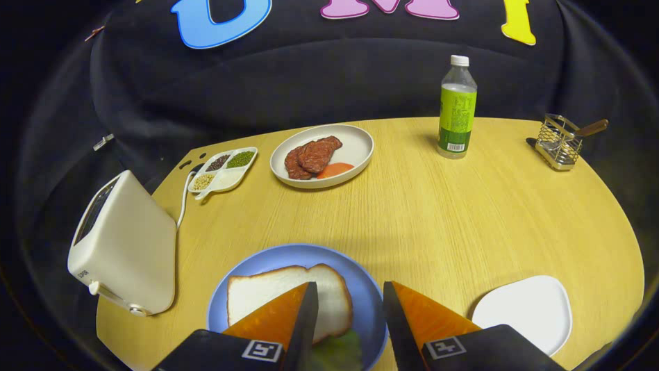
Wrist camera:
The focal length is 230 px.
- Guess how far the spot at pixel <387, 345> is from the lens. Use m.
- 0.168 m
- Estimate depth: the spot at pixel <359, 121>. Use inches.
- 22.0 in
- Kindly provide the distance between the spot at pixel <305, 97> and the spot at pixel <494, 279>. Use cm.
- 61.1 cm
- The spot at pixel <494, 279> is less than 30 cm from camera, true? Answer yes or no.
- yes
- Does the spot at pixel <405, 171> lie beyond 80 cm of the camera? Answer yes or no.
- no
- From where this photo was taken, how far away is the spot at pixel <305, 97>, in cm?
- 57.5 cm
